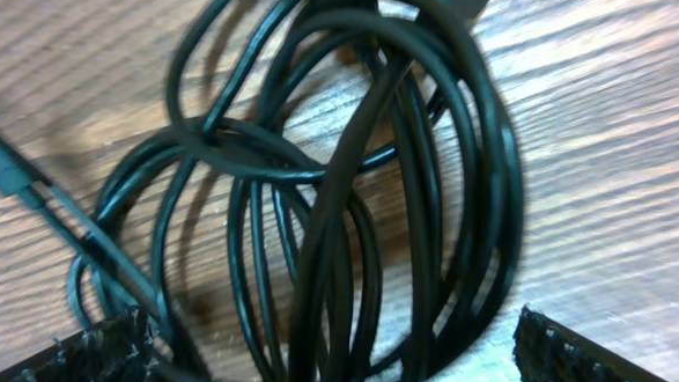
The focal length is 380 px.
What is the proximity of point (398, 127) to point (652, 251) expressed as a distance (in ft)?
0.323

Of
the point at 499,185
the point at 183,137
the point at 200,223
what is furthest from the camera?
the point at 200,223

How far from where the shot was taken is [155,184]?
0.459 ft

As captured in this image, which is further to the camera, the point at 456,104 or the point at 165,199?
the point at 165,199

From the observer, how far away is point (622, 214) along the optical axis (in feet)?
0.400

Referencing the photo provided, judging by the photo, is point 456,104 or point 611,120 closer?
point 456,104

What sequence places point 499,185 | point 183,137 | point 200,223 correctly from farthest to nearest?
point 200,223
point 183,137
point 499,185

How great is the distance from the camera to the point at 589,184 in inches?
4.82

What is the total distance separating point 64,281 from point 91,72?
82 millimetres

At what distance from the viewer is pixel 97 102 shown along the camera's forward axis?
141 mm

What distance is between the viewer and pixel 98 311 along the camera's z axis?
146 millimetres

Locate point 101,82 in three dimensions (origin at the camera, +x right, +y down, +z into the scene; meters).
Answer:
(-0.089, -0.041, 0.140)

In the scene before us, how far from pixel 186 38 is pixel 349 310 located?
0.104m

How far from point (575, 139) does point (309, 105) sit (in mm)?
89

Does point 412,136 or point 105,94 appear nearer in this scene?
point 412,136

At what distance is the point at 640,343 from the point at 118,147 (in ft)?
0.644

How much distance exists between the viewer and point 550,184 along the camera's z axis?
0.124 meters

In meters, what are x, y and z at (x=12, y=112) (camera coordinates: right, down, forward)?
(-0.128, -0.030, 0.146)

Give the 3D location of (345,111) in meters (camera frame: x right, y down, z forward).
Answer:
(0.002, -0.027, 0.130)

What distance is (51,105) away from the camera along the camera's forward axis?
0.143 m

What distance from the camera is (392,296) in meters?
0.132

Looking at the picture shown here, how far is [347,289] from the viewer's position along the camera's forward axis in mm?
103

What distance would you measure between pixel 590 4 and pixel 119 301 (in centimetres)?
19.0
